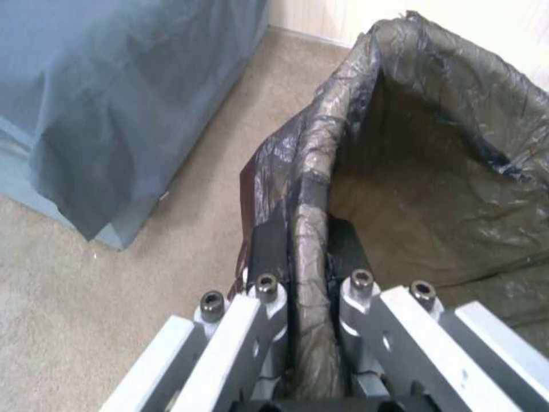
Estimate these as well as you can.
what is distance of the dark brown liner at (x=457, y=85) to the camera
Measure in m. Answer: 0.163 m.
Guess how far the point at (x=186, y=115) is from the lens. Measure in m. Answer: 0.484 m.
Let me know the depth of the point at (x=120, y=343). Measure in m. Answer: 0.449 m.
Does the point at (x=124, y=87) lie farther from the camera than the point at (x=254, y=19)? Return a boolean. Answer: False
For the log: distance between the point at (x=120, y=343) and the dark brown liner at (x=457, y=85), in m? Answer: 0.503 m.
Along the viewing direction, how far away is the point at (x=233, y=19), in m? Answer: 0.567 m.
